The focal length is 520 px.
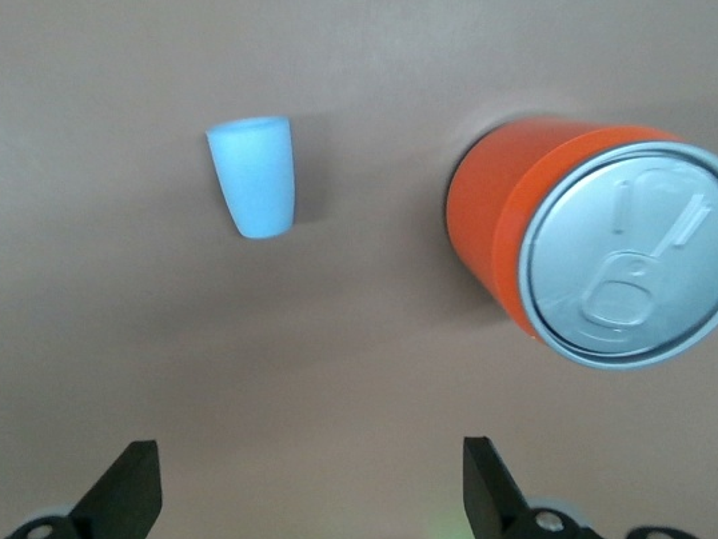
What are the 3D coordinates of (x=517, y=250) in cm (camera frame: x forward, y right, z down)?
(36.5, 11.1, -1.4)

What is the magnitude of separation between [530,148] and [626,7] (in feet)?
0.722

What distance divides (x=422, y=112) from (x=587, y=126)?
0.172 metres

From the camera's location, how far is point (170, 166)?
1.720ft

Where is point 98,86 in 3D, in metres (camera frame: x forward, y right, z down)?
(0.495, -0.257, -0.181)

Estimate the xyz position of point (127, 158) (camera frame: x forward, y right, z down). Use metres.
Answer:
(0.519, -0.238, -0.114)

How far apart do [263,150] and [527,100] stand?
27.0 centimetres

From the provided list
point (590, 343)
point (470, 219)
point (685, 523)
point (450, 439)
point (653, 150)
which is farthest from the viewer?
point (685, 523)

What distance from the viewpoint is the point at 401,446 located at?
0.651 meters

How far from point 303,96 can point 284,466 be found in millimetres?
446

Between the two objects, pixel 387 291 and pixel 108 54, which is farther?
pixel 387 291

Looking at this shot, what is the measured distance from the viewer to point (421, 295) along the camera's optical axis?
58.5 centimetres

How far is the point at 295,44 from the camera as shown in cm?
49.2

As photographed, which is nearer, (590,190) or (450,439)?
(590,190)

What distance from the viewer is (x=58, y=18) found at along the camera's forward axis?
473 millimetres

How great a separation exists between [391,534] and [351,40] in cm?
61.3

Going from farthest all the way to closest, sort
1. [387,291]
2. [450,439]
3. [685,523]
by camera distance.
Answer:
[685,523] → [450,439] → [387,291]

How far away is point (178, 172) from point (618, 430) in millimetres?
609

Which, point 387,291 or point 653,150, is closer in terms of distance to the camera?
point 653,150

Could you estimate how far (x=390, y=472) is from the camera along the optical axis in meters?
0.664

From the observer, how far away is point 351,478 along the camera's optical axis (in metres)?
0.664

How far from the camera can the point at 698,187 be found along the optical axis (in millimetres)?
344

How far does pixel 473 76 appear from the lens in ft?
1.673
